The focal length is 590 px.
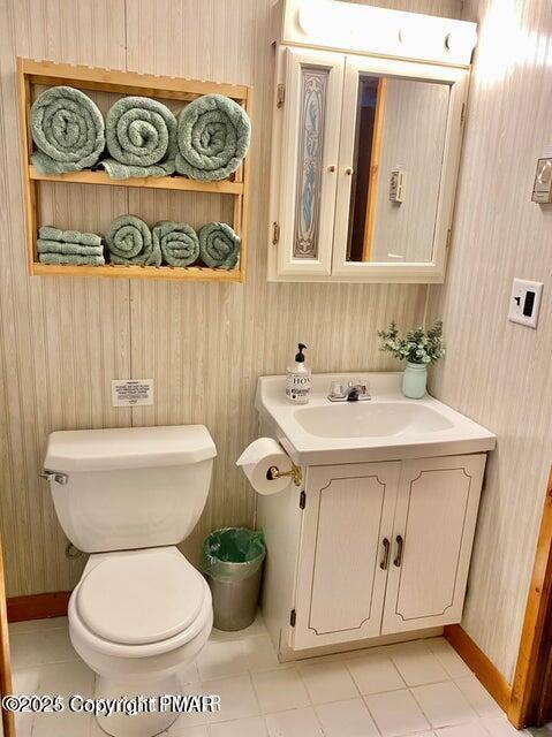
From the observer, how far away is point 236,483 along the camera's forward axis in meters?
2.21

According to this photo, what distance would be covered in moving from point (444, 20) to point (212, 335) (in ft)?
4.06

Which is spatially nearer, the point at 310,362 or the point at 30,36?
the point at 30,36

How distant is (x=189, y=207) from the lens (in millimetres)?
1905

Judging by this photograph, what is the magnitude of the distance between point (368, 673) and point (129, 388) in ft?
4.05

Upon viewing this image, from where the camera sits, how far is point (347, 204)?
6.29ft

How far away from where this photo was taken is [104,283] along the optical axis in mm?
1892

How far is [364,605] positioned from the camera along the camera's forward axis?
1.90 m

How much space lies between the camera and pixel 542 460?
166 cm

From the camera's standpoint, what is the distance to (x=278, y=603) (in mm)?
1986

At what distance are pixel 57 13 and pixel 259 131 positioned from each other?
0.66 m

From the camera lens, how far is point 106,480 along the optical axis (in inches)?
71.7

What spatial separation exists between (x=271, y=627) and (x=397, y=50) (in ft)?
6.40

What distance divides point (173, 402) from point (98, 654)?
2.73 ft

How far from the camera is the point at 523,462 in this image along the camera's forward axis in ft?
5.68

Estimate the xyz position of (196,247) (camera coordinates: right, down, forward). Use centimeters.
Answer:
(-25, -38, 184)

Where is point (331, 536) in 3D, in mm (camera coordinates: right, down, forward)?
(167, 506, 1786)

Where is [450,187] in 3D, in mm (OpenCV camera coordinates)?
(590, -615, 2004)

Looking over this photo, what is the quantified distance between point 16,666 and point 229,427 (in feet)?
3.37

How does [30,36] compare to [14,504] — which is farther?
[14,504]
